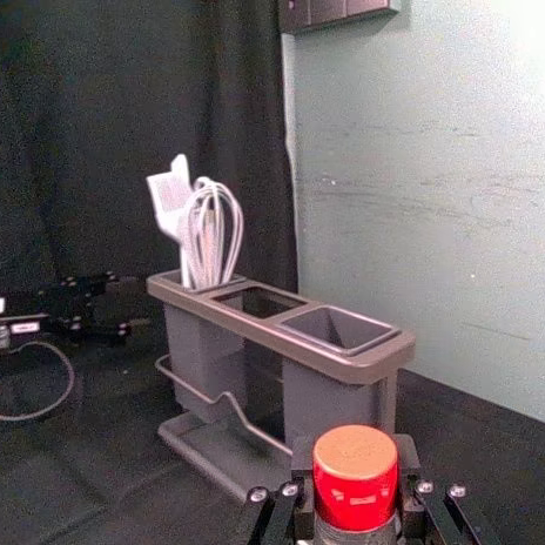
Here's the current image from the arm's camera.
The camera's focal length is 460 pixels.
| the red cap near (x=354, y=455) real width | 23 mm |
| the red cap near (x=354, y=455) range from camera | 130 mm |
